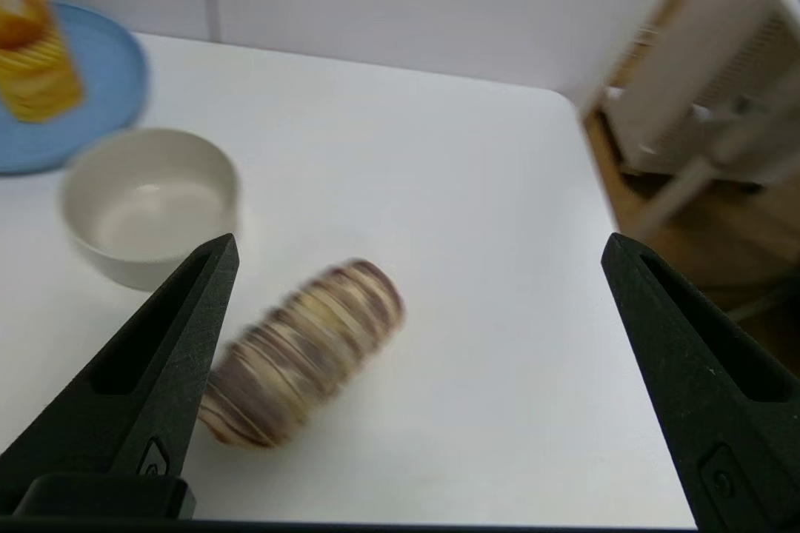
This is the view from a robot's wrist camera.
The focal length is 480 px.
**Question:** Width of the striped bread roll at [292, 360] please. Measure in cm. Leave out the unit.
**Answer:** 6.6

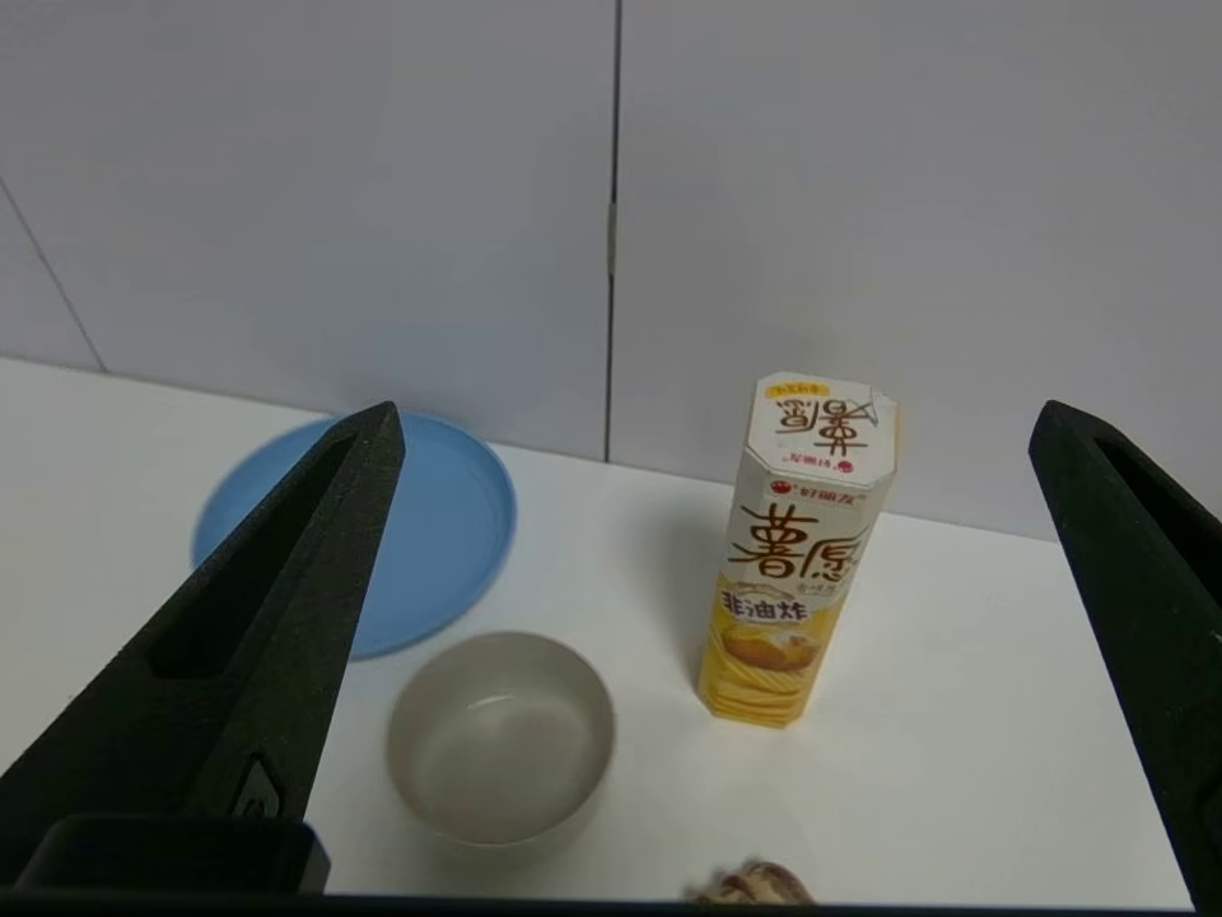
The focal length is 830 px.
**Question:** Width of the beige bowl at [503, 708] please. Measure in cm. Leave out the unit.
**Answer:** 11.5

